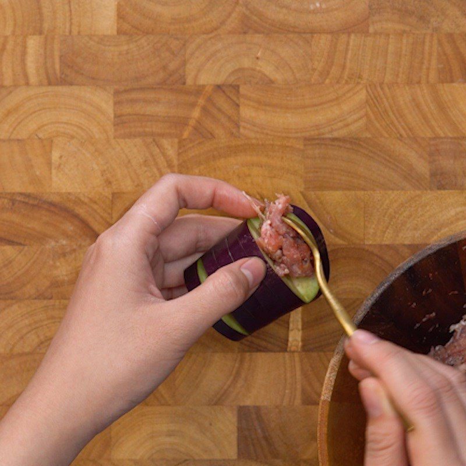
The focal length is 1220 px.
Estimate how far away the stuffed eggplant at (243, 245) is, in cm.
66.0
